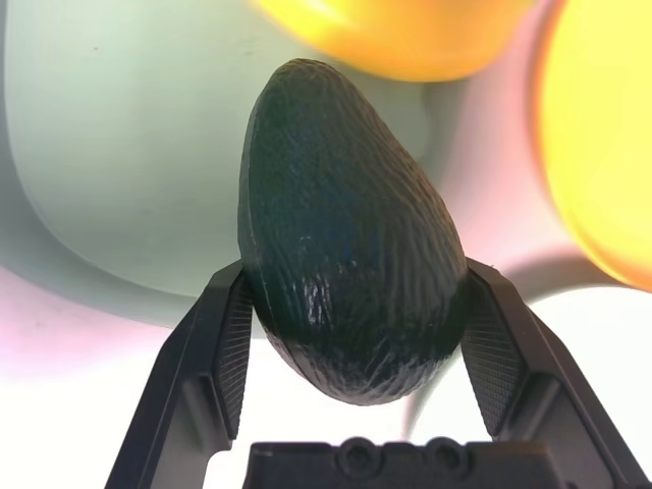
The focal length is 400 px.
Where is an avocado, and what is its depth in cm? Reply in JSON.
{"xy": [354, 262], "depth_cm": 9.5}
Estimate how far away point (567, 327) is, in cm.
21.4
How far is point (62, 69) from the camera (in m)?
0.18
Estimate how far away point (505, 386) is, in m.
0.10
